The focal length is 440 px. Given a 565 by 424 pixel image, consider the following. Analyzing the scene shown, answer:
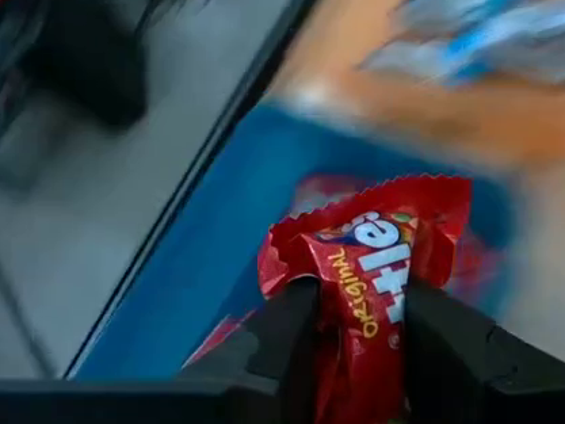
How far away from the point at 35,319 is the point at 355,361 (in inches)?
91.62

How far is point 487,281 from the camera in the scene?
0.227 meters

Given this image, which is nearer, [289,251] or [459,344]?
[459,344]

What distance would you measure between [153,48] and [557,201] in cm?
269.2

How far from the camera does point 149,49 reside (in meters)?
2.601

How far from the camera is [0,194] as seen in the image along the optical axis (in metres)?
2.873

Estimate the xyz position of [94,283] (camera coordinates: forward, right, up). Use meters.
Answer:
(1.910, -0.790, -0.303)

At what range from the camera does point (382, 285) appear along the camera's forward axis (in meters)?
0.089

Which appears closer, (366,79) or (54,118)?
(366,79)

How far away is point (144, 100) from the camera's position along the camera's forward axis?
92.77 inches

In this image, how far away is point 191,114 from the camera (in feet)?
6.772

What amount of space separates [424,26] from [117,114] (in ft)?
7.452

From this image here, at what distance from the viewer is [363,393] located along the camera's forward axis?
8.2 cm

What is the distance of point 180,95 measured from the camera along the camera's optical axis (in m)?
2.185

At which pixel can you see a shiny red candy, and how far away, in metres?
(369,268), 0.091 metres

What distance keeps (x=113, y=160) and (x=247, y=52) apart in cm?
87.2

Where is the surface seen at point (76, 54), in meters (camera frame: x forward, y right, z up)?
(2.138, -0.969, 0.743)
